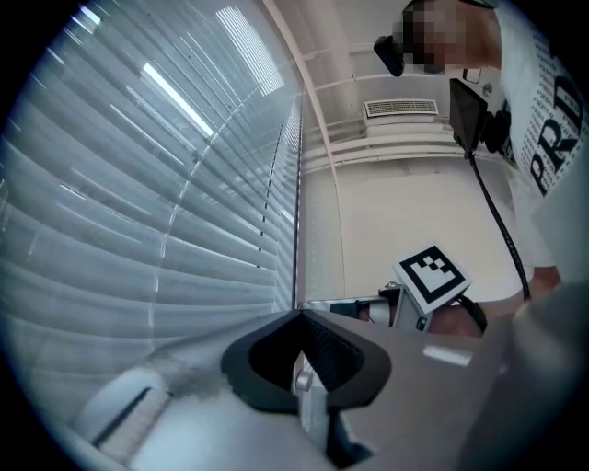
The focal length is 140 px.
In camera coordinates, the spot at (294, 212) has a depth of 0.22m.
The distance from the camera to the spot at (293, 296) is 0.18m.
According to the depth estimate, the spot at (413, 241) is 1.27m from the camera.
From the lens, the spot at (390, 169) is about 1.62m away.
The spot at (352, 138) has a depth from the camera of 1.59m.
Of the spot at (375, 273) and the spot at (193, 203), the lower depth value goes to the spot at (193, 203).
